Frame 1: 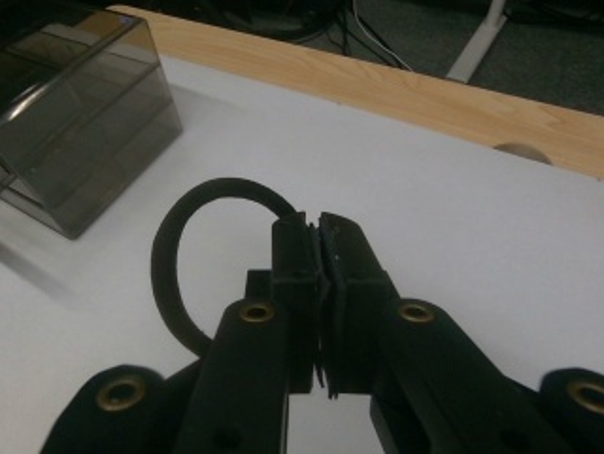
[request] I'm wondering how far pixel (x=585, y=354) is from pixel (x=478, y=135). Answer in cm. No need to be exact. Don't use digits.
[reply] twenty centimetres
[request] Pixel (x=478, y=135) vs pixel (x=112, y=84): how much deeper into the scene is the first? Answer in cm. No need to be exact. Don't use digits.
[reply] ten centimetres
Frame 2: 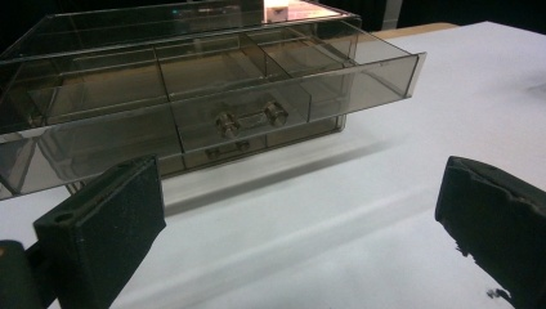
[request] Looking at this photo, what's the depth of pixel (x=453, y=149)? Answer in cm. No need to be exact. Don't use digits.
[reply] twenty-five centimetres
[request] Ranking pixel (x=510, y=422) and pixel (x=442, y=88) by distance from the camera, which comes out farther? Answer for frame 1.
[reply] pixel (x=442, y=88)
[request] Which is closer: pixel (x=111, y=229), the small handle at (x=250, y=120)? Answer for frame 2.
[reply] pixel (x=111, y=229)
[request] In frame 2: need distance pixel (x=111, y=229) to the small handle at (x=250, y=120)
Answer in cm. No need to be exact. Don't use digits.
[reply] nine centimetres
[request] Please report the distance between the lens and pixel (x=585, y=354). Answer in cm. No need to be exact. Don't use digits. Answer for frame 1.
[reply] twenty-four centimetres
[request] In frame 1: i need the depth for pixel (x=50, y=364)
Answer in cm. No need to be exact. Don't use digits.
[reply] twenty-four centimetres
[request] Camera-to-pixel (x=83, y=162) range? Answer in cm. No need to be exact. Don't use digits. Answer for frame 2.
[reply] thirteen centimetres
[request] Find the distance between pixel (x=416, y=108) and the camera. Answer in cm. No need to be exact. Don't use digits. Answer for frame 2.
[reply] thirty-one centimetres
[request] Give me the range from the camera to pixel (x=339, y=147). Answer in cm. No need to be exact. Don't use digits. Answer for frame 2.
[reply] twenty-six centimetres
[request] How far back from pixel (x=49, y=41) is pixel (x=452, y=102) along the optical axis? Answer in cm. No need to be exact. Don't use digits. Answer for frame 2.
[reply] twelve centimetres
